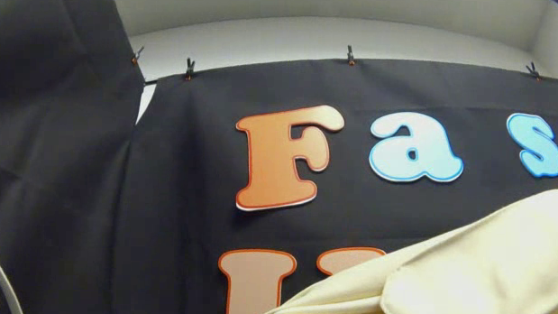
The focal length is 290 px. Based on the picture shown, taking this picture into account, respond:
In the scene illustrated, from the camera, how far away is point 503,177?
50.5 cm

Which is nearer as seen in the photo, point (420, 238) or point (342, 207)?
point (420, 238)

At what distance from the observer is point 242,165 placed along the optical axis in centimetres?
66.8

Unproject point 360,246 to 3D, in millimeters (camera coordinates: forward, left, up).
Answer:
(490, -150, -184)

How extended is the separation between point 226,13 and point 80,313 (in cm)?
166.1

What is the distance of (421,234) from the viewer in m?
0.479

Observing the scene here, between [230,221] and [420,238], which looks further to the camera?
[230,221]

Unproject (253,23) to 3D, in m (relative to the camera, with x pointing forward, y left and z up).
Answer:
(1.474, 0.137, 0.867)

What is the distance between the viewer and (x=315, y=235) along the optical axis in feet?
1.726

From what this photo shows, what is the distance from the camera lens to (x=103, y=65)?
0.671 m

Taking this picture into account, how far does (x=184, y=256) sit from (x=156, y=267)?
0.247ft

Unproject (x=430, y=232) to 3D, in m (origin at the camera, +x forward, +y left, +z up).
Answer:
(0.478, -0.290, -0.155)

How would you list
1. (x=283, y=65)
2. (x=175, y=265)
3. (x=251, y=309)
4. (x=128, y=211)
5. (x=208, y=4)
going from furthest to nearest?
1. (x=208, y=4)
2. (x=283, y=65)
3. (x=128, y=211)
4. (x=175, y=265)
5. (x=251, y=309)

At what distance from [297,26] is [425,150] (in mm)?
1161

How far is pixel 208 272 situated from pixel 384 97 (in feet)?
2.108

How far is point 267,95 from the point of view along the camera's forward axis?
2.626 feet

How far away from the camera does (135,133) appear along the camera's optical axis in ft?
2.685

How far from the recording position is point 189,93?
87.8cm

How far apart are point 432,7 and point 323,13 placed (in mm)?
699

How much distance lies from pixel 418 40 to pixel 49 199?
1827 mm

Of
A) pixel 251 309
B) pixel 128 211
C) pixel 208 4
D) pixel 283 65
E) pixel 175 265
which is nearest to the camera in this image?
pixel 251 309

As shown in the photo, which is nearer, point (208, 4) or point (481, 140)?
point (481, 140)

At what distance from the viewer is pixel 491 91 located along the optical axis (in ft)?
2.132
